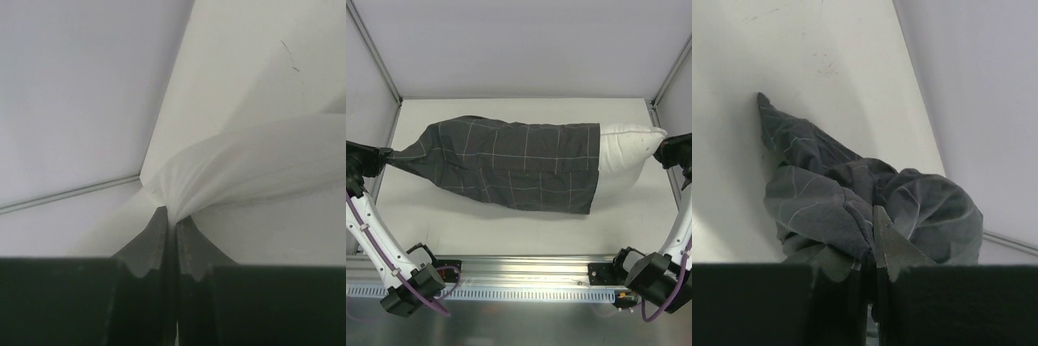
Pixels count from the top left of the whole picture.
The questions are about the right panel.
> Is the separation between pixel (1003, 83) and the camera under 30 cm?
no
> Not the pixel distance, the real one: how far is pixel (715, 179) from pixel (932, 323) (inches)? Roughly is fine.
My estimate is 17 in.
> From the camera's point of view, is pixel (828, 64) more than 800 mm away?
no
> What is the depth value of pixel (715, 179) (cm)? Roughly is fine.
Estimated at 40 cm.
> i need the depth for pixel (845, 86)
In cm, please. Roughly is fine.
54 cm from the camera.
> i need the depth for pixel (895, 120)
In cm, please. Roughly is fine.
Estimated at 68 cm.
